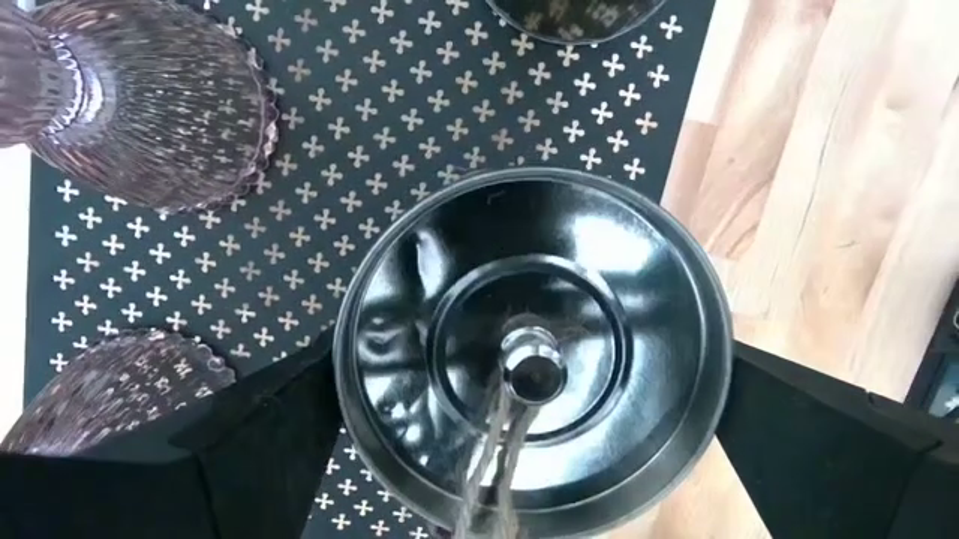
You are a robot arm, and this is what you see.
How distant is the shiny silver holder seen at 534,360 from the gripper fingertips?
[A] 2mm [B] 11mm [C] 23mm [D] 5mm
[C] 23mm
